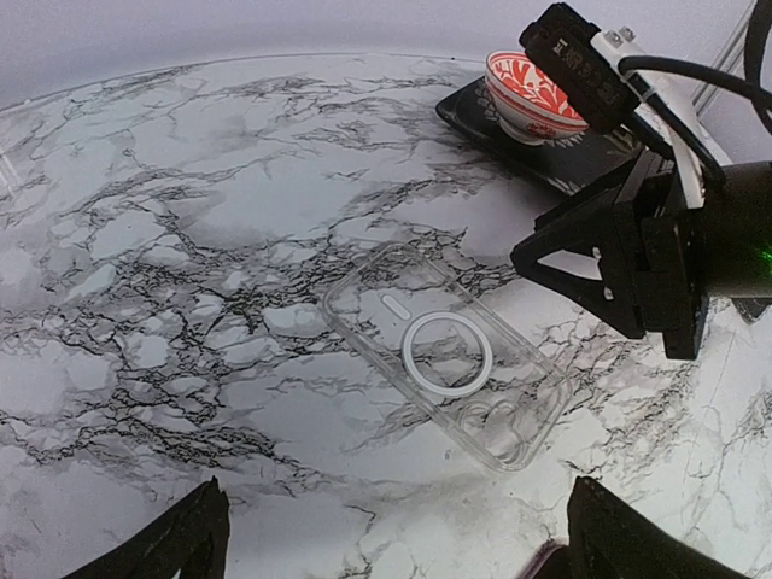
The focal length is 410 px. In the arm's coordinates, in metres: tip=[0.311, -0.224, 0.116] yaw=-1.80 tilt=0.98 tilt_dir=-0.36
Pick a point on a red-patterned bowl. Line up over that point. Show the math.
Red-patterned bowl: at (534, 109)
Going straight down, the gripper lands at: (358, 513)
Error right in the image: about 0.125 m
Error up in the image: about 0.277 m
Image right, in the arm's axes = (cos(yaw), sin(yaw)) = (cos(-1.80), sin(-1.80)) = (-0.227, -0.974)
Image up, in the arm's axes = (-sin(yaw), cos(yaw)) = (0.974, -0.227)
Move = error right * image right + error up * image up = 0.125 * (-0.227, -0.974) + 0.277 * (0.974, -0.227) = (0.241, -0.185) m
New position = tip + move = (0.311, -0.224) + (0.241, -0.185) = (0.552, -0.409) m
Length of the move = sqrt(0.241^2 + (-0.185)^2) = 0.304 m
Lined up to begin with (within 0.02 m)? 0.304 >= 0.02, so no
